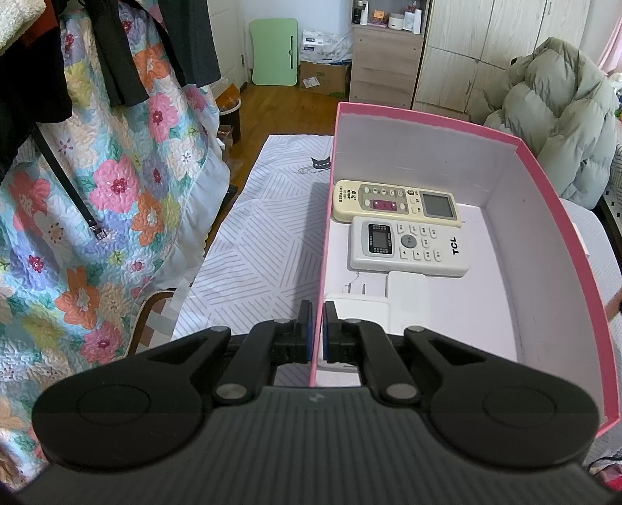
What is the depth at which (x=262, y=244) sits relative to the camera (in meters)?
0.279

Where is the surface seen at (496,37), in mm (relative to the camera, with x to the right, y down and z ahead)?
(1165, -1296, 1225)

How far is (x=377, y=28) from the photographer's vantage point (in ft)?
4.757

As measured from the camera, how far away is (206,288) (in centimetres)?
24.7

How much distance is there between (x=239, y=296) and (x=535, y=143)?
1.026 meters

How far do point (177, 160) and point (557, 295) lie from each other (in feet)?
3.484

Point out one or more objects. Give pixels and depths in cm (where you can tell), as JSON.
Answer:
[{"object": "pink box", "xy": [329, 249]}, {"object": "cream remote", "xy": [392, 200], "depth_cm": 30.1}, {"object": "floral quilt", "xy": [100, 215], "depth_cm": 60.4}, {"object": "white TCL remote", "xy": [408, 249], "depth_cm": 26.5}, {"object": "striped white cloth", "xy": [268, 241], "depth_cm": 28.1}]

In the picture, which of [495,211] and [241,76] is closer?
[495,211]

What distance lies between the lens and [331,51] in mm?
1744

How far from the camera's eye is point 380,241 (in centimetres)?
26.9

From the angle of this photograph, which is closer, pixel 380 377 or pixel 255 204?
pixel 380 377

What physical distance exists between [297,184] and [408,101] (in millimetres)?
1869

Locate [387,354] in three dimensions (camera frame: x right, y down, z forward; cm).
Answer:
(2.1, 3.2, 7.6)

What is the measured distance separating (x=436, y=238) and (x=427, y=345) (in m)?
0.217

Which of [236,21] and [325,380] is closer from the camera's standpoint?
[325,380]

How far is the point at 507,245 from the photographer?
268 millimetres

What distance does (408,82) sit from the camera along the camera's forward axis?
66.52 inches

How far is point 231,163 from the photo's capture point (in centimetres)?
150.4
